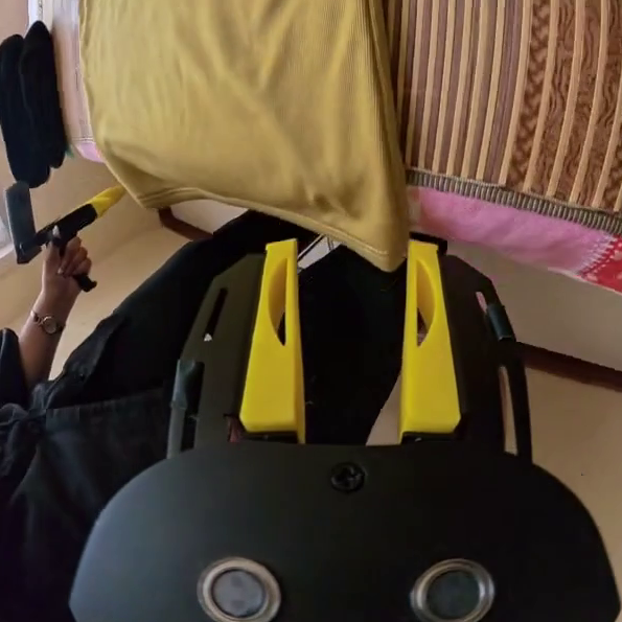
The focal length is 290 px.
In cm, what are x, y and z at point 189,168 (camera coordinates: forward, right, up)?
(23.1, -11.2, 12.1)

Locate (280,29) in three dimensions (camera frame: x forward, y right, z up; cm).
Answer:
(11.7, -2.3, 15.7)

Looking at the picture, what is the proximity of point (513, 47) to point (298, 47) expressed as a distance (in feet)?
0.375

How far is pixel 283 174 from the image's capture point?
18.3 cm

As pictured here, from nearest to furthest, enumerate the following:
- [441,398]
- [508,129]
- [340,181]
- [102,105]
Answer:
[441,398] → [508,129] → [340,181] → [102,105]

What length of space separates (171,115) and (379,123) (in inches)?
7.52

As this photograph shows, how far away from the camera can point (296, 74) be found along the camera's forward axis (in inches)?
5.19

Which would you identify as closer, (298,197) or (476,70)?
(476,70)

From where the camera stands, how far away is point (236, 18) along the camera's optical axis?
0.123 metres

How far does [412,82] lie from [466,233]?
92 millimetres

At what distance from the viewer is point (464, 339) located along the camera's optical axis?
0.250ft

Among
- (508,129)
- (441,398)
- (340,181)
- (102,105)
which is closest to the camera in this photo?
(441,398)

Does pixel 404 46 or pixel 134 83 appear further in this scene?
pixel 134 83

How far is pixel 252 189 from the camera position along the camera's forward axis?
212 millimetres

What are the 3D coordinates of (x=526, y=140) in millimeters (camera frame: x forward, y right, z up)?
(96, 100, 75)

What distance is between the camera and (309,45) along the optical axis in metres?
0.116

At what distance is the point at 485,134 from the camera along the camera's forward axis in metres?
0.105

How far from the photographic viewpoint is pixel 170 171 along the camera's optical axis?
25.0cm

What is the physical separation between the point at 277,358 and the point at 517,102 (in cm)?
14.4

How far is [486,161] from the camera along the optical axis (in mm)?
114

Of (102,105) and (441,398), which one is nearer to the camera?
(441,398)

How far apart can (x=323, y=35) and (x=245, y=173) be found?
0.116m

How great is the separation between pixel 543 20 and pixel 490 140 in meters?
0.066
